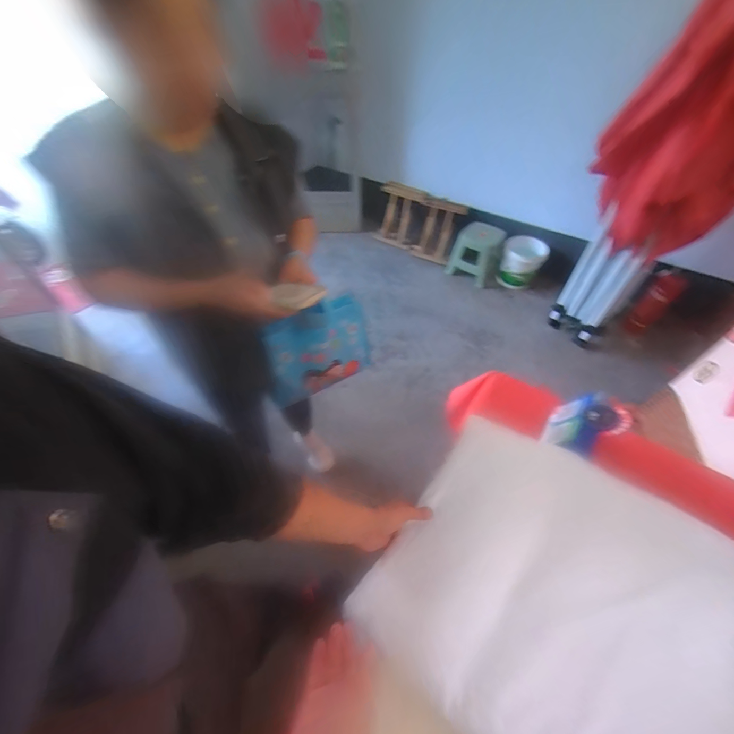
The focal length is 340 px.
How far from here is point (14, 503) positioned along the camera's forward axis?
0.15 m

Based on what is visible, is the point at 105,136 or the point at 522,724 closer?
the point at 522,724

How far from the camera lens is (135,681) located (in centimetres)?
20.8

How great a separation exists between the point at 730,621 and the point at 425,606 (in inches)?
17.80

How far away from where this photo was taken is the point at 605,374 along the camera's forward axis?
81.81 inches

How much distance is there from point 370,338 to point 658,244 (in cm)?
148.6

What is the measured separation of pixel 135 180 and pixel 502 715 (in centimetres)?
109.1

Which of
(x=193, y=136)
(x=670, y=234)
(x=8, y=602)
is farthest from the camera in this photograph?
(x=670, y=234)

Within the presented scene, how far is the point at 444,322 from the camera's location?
7.761ft

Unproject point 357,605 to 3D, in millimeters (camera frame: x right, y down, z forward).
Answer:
(-16, 402, 581)

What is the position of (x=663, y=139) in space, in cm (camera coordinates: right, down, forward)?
(118.2, -90.9, 137.3)

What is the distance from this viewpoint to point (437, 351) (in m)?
2.13

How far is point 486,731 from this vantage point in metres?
0.44

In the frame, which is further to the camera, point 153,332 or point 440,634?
point 153,332

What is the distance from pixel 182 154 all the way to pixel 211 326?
0.33m

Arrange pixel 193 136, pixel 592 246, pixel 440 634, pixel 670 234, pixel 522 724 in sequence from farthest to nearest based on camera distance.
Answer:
1. pixel 592 246
2. pixel 670 234
3. pixel 193 136
4. pixel 440 634
5. pixel 522 724

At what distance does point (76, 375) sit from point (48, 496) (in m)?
0.14

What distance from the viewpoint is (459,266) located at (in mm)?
2579

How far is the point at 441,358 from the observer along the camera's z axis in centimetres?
208.9

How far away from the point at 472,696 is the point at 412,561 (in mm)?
190

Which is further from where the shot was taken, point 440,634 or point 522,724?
point 440,634

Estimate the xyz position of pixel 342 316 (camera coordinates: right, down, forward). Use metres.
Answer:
(-0.063, -0.130, 0.891)
